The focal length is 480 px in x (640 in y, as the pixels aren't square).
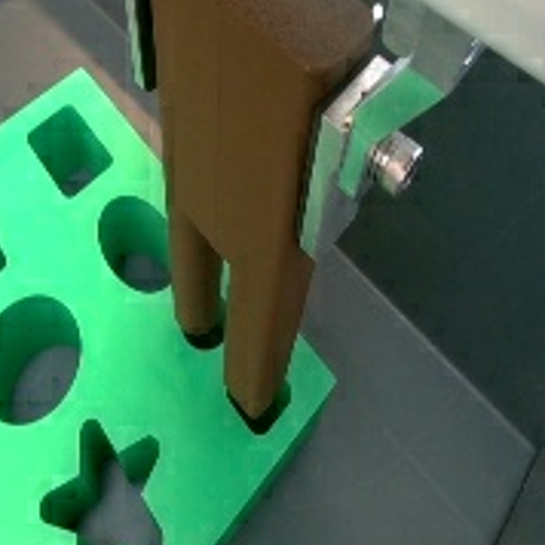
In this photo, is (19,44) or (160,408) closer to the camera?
(160,408)

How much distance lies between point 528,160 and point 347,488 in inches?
6.25

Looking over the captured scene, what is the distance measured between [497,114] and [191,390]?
7.18 inches

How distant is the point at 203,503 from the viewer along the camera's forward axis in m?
0.218

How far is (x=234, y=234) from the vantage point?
151 millimetres

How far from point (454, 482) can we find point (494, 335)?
0.067 m

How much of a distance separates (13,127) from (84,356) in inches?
5.25

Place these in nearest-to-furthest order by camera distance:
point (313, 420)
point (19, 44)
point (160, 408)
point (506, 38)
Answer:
point (506, 38) → point (160, 408) → point (313, 420) → point (19, 44)

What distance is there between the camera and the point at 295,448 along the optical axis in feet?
0.855

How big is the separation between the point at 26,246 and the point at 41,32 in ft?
0.682

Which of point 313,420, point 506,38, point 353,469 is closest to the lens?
point 506,38

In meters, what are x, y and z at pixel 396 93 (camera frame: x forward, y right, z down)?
(0.097, 0.025, -0.027)

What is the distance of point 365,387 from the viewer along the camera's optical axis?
0.303 metres

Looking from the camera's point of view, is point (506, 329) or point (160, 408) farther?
point (506, 329)

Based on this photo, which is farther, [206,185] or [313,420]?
[313,420]

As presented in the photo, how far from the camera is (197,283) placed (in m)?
0.200

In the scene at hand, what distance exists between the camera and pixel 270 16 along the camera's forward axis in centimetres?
10.6

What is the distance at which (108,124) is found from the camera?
0.295m

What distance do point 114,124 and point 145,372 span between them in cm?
13.0

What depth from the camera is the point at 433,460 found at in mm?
291

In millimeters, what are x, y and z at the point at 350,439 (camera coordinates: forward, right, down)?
(290, 44, 72)

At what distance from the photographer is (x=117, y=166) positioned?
282 mm

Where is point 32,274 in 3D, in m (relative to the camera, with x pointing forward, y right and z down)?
(0.248, -0.132, 0.001)
